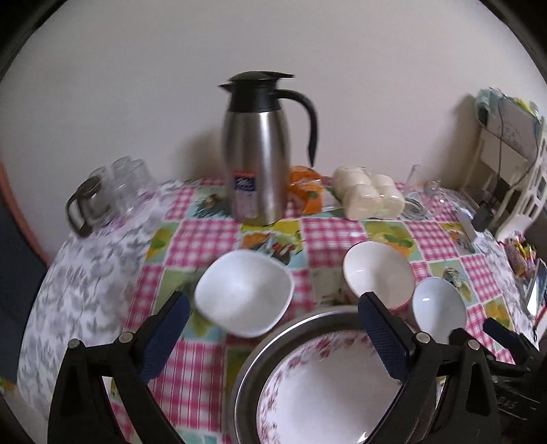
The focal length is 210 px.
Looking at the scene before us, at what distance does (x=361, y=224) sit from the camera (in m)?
0.406

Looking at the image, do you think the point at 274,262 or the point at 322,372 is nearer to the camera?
the point at 322,372

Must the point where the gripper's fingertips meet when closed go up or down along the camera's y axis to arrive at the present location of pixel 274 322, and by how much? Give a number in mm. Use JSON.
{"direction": "down", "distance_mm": 58}

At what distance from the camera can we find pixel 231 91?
0.872 ft

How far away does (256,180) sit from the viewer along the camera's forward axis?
0.337 meters

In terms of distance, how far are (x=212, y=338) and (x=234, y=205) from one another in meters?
0.239

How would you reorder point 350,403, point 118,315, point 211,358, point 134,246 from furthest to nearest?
point 134,246 > point 118,315 > point 211,358 > point 350,403

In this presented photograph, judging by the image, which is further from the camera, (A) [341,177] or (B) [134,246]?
(A) [341,177]

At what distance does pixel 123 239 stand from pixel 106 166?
32.3cm

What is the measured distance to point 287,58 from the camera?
13.75 inches

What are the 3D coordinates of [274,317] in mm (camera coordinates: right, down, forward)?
(2, 91, 220)

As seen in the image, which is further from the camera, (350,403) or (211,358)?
(211,358)

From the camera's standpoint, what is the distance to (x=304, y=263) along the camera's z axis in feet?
1.119

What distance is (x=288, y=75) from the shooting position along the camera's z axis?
25.0cm

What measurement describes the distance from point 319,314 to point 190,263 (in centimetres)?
22.8

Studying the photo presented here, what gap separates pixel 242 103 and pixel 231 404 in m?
0.378

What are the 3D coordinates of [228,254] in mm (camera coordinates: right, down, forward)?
(-59, 26, 274)

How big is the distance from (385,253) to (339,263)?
0.082 meters

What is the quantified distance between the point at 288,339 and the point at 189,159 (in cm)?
50.2

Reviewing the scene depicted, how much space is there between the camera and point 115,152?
0.461 metres

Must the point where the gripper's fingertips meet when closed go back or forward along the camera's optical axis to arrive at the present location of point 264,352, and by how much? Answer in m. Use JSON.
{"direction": "forward", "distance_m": 0.058}

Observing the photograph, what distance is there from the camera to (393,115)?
432 mm

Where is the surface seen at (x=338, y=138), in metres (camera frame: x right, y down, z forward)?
(0.172, -0.251, 0.486)

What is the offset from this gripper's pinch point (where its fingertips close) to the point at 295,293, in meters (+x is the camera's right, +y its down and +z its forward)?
(0.035, 0.053, 0.173)

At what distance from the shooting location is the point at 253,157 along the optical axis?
0.315 meters

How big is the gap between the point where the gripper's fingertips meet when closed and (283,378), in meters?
0.123

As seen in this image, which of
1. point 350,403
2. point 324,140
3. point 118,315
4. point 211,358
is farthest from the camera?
point 324,140
